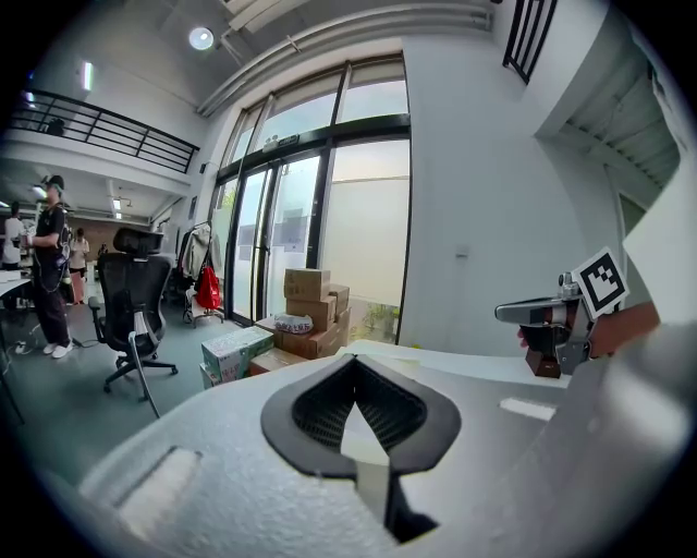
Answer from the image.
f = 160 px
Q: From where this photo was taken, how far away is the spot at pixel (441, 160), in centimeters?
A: 101.9 cm.
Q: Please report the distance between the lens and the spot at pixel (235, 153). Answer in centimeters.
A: 245.8 cm.
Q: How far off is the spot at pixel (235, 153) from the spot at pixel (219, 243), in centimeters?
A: 201.5 cm.
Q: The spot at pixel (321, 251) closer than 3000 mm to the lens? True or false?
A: True.
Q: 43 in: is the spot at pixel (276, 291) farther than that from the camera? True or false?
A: True.
